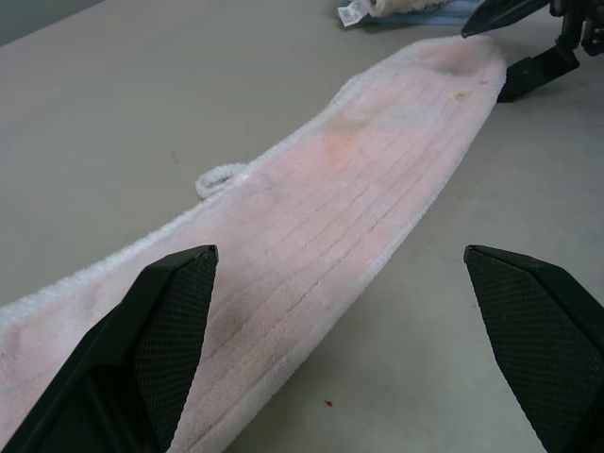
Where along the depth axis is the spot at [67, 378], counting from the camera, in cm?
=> 5.7
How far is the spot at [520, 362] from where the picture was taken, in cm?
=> 7.9
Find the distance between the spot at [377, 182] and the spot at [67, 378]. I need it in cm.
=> 18.8
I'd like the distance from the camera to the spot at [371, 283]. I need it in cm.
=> 18.7
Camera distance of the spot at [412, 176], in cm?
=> 22.3
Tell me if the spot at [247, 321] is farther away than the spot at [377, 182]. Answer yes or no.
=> No.
